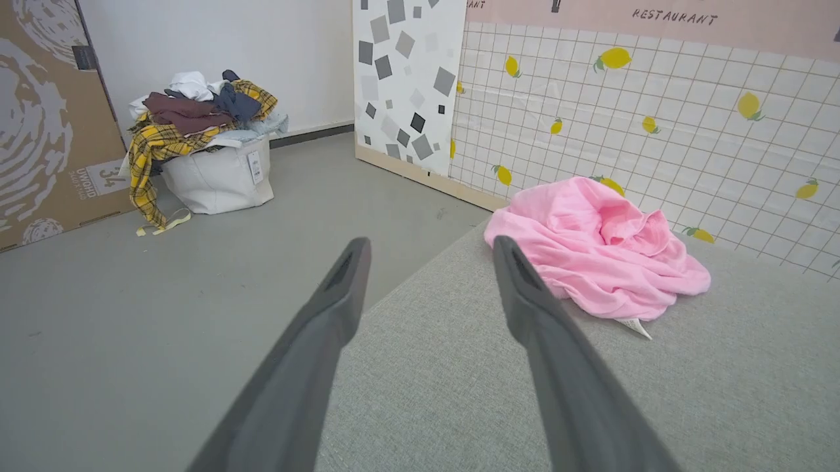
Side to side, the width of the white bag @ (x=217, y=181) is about 223 millimetres.
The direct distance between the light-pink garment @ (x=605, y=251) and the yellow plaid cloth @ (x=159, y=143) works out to 1187 millimetres.
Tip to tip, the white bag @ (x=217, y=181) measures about 351 millimetres.
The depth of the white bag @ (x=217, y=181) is 1114 millimetres.
